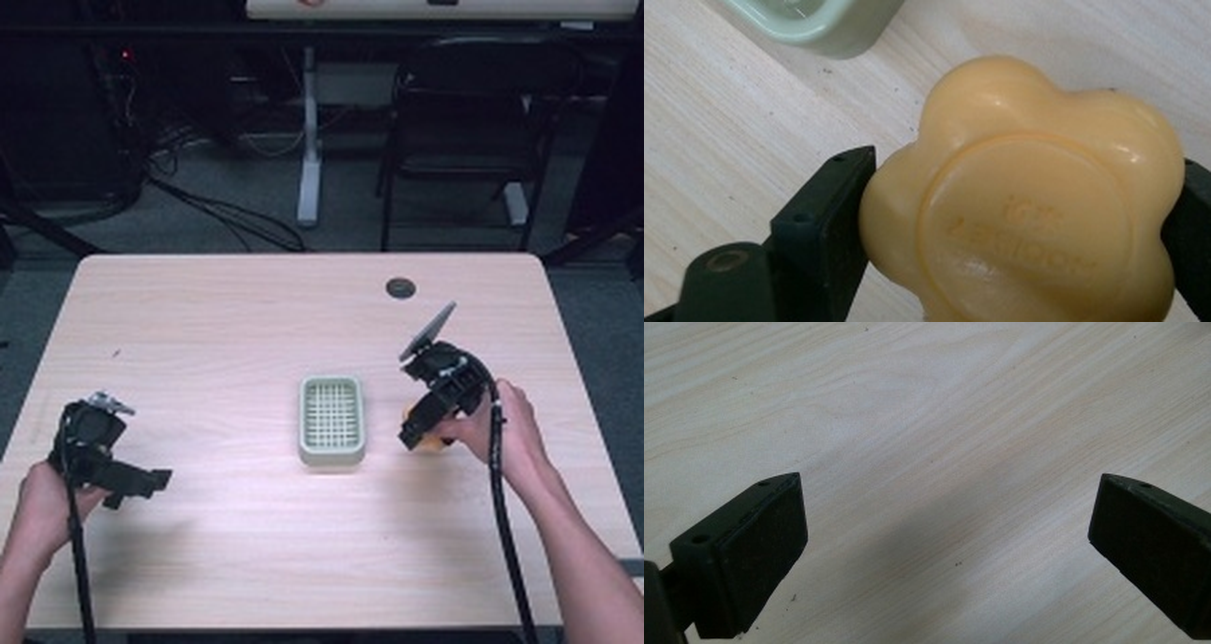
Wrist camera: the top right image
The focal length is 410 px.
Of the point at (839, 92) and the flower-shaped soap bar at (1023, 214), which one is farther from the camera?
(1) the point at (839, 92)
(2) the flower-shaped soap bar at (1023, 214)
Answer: (1)
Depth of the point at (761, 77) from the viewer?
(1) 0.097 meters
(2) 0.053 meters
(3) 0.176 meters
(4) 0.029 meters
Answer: (3)
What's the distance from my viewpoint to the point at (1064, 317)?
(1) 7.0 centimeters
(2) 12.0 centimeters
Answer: (1)
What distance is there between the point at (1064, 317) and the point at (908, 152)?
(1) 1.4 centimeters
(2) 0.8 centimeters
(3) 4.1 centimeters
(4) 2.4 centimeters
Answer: (3)
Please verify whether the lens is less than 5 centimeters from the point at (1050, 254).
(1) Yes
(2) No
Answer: (2)
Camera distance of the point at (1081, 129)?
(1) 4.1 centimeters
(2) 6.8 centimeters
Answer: (2)
